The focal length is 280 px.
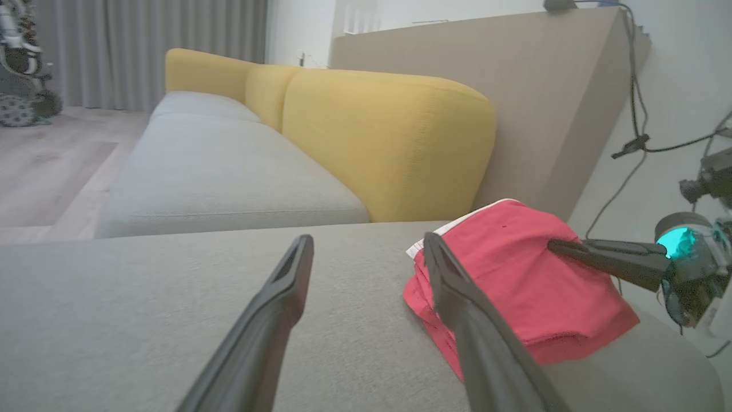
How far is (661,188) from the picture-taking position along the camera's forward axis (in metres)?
0.716

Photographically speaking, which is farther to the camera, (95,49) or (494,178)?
(95,49)

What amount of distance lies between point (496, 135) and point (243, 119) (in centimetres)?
127.9

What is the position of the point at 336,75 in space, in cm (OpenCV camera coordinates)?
(-11.7, -57.0, 110.3)

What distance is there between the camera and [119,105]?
265.4cm

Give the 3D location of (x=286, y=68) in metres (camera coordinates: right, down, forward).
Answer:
(-0.475, -0.903, 1.661)

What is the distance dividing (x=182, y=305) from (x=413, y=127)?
612 millimetres

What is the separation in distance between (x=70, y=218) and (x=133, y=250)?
1029 millimetres

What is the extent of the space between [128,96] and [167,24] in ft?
2.618

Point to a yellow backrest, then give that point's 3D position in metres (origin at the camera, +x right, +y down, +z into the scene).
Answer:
[389, 143], at (0.063, -0.203, 0.760)

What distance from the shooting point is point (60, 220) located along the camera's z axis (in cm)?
95.0

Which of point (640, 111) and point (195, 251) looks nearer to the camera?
point (195, 251)

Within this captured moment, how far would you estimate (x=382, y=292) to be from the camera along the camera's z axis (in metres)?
0.336

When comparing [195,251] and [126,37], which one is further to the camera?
[126,37]

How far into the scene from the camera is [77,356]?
0.197 m

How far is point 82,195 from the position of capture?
1130 millimetres

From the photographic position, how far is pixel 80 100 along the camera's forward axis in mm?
2481

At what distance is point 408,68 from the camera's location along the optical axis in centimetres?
116.0
